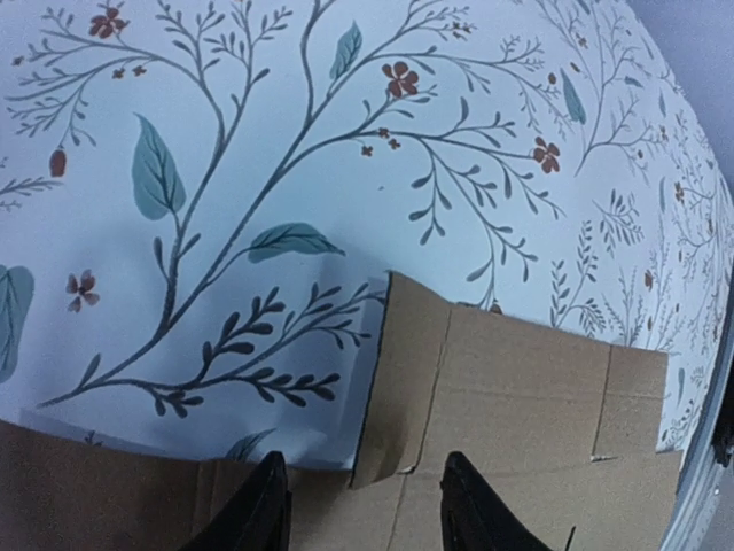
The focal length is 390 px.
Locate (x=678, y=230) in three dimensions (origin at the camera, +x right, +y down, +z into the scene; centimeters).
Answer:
(21.9, -2.8, 21.1)

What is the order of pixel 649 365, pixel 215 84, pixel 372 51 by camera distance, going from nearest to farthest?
pixel 215 84
pixel 372 51
pixel 649 365

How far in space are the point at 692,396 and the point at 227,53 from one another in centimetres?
34.5

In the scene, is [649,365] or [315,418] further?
[649,365]

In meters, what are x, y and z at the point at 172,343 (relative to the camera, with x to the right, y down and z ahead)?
(-0.051, 0.020, 0.095)

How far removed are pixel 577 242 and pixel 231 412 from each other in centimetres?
15.5

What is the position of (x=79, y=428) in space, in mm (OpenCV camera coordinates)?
(-78, 43, 82)

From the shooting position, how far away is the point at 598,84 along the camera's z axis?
0.187 m

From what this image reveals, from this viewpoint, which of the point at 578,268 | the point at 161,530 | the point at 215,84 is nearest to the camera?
the point at 161,530

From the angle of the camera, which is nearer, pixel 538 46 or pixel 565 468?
pixel 565 468

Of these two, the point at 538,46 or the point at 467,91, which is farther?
the point at 538,46

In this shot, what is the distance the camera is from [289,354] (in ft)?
0.351

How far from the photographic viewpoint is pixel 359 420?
0.113 m

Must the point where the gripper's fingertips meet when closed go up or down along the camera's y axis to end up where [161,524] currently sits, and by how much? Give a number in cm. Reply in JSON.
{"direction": "down", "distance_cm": 2.0}

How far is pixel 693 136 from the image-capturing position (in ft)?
0.832

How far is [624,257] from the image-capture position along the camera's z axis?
17.6cm

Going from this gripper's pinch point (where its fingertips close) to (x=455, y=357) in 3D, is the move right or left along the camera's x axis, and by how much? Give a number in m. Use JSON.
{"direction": "right", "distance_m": 0.030}

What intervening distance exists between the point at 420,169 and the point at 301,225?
47 mm

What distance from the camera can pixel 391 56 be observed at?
0.131 meters

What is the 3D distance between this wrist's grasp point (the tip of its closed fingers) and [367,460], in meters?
0.010

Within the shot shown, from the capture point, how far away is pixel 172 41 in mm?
100

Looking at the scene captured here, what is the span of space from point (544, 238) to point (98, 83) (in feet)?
0.565

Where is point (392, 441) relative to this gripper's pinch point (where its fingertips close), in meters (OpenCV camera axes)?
(0.008, -0.001, 0.017)

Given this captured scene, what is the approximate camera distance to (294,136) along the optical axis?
0.114 meters

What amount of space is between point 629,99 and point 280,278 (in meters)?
0.249

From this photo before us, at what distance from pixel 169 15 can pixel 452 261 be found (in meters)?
0.129

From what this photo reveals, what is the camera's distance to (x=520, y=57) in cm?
16.0
